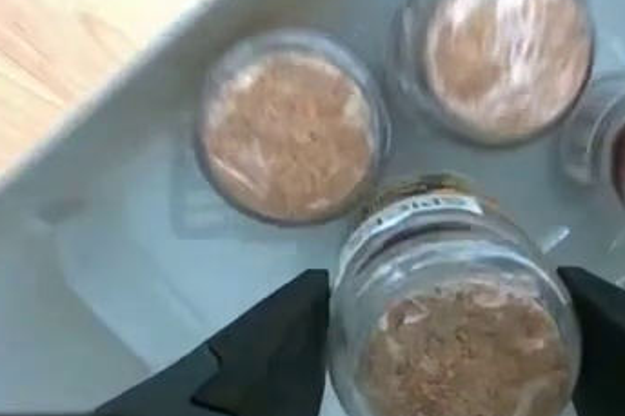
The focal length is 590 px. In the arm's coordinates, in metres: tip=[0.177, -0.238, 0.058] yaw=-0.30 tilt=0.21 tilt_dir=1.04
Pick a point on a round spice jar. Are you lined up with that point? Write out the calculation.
Round spice jar: pixel (293, 126)
Spot straight below the gripper: (443, 293)
Error right in the picture ≈ -0.027 m
Error up in the picture ≈ 0.030 m
Picture right, in the arm's axes = (cos(yaw), sin(yaw)) = (cos(-0.30), sin(-0.30)) = (0.955, -0.296)
Picture up, in the arm's axes = (-sin(yaw), cos(yaw)) = (0.296, 0.955)
Move = error right × picture right + error up × picture up = -0.027 × (0.955, -0.296) + 0.030 × (0.296, 0.955) = (-0.017, 0.037) m
Goal = tip + move = (0.177, -0.238) + (-0.017, 0.037) = (0.160, -0.201) m
Length of the move = √((-0.017)² + 0.037²) = 0.041 m
Lined up (within 0.02 m)? 0.041 ≥ 0.02, so no
